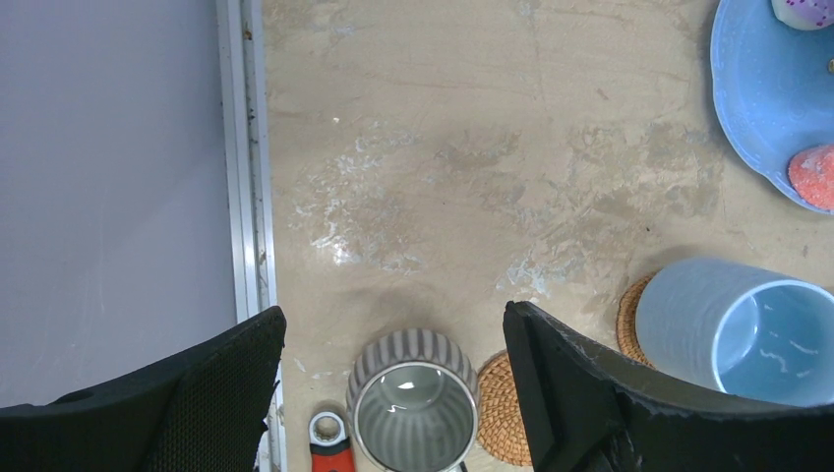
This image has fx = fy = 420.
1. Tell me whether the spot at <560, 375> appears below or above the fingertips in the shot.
The spot at <560, 375> appears below the fingertips in the shot.
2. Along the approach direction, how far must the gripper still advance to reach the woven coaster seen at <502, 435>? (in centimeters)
About 4.1 cm.
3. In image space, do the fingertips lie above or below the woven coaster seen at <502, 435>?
In the picture, the fingertips are above the woven coaster seen at <502, 435>.
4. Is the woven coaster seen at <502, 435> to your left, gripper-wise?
no
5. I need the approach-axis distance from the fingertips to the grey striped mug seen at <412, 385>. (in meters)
0.069 m in the pointing direction.
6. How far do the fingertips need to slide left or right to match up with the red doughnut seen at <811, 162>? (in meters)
Best guess: 0.330 m to the right.
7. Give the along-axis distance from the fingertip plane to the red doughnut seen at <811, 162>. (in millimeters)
It's 199 mm.
